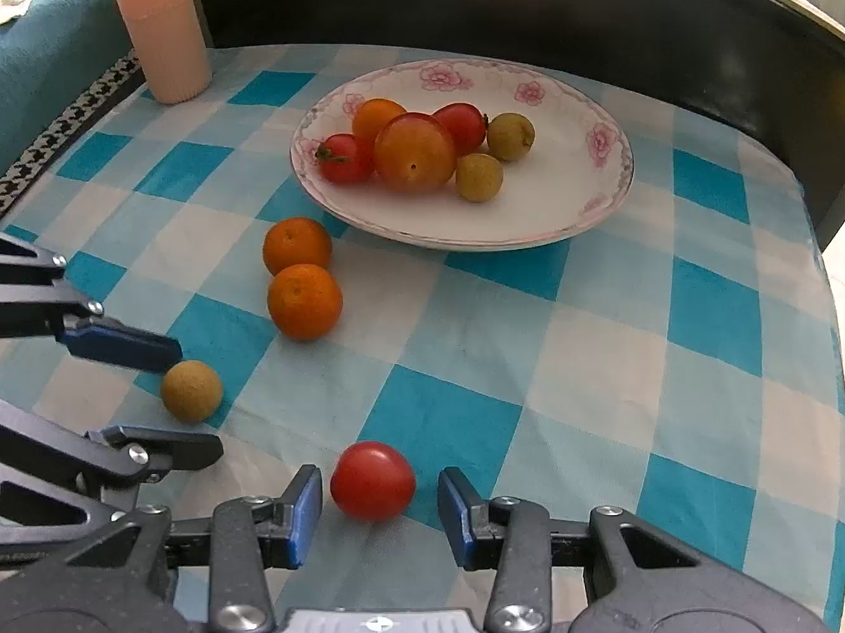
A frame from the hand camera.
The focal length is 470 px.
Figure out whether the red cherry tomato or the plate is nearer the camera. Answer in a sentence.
Of the plate and the red cherry tomato, the lower depth value goes to the red cherry tomato.

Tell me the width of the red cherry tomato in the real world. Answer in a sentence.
A grasp on the red cherry tomato requires a jaw opening of about 2.5 centimetres.

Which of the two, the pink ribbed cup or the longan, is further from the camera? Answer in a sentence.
Of the pink ribbed cup and the longan, the one sitting further away is the pink ribbed cup.

